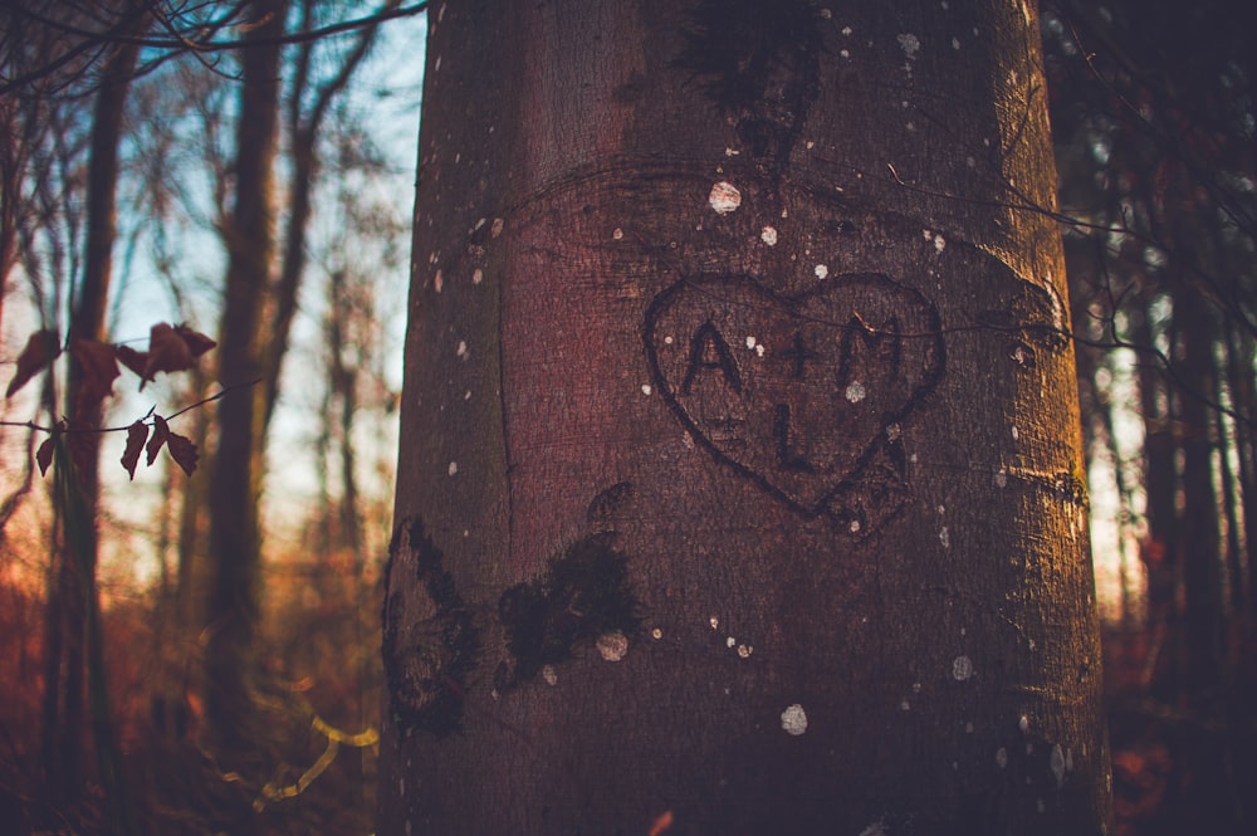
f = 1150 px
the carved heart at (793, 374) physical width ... 17.4 centimeters.
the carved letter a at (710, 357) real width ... 3.4 centimeters.
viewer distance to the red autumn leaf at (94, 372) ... 73.3 centimeters.
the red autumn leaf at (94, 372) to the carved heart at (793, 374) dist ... 44.3 centimeters.
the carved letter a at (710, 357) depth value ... 69.6 centimeters.
